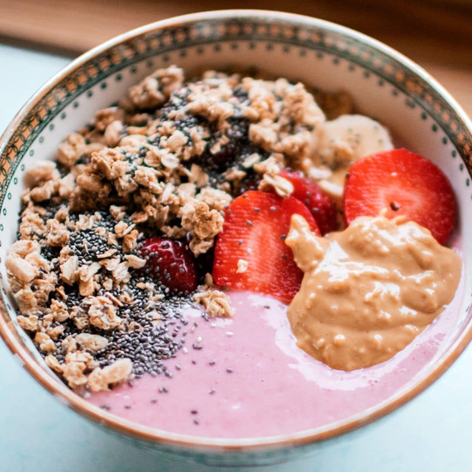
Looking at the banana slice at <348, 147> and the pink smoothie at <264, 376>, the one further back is the banana slice.
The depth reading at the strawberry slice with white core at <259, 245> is ten inches.
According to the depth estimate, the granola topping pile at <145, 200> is ten inches from the camera.
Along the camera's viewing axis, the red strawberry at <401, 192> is ten inches out.
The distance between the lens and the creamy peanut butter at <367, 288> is nine inches.
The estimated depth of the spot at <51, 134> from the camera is ten inches.
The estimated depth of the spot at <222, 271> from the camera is ten inches.
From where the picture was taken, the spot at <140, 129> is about ten inches away.
